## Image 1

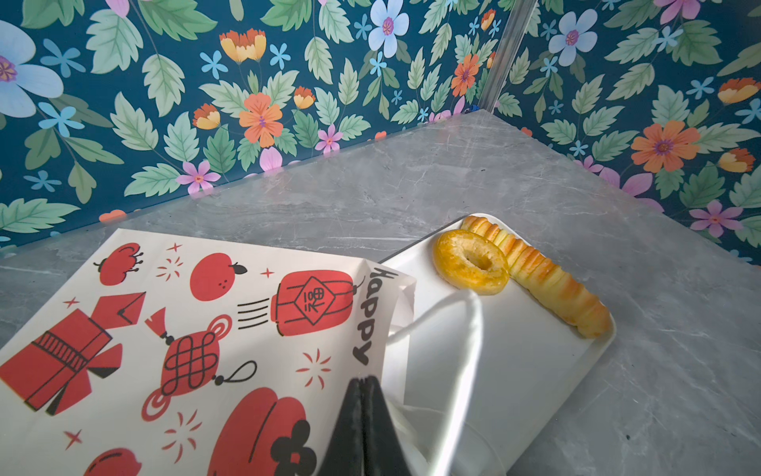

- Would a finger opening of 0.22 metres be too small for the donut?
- nope
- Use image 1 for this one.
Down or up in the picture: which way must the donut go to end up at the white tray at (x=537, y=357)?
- down
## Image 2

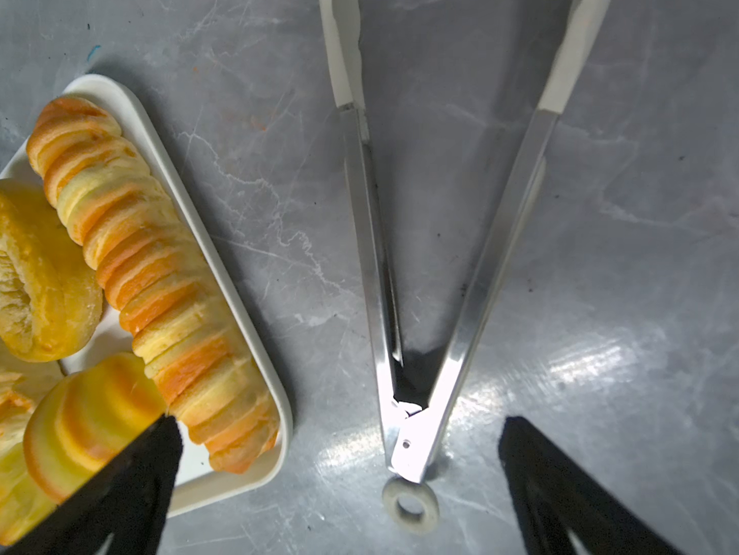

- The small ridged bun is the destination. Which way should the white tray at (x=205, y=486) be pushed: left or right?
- left
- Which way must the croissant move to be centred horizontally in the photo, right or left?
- right
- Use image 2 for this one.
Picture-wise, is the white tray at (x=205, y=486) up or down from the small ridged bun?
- down
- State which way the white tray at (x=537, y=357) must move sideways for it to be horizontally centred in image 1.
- left
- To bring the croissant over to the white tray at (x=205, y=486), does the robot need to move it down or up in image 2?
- down
